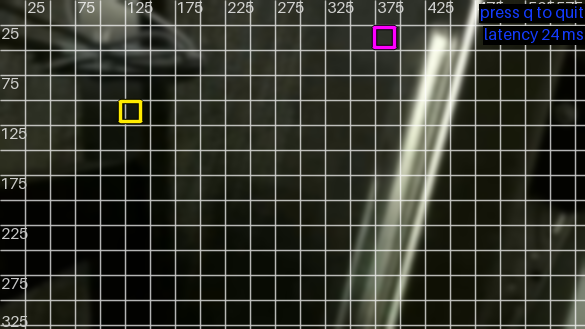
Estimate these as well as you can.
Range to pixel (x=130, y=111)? 96.7 cm.
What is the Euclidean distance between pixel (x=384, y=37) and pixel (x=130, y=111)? 31.7 cm or so.
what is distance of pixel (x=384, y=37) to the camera Estimated at 100.4 cm.
